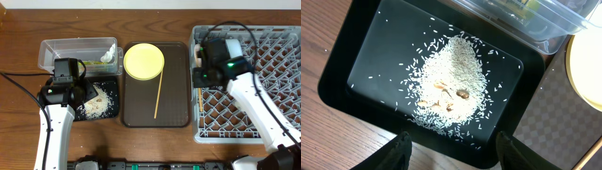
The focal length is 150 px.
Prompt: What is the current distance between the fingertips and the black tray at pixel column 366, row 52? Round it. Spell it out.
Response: Twenty-one centimetres

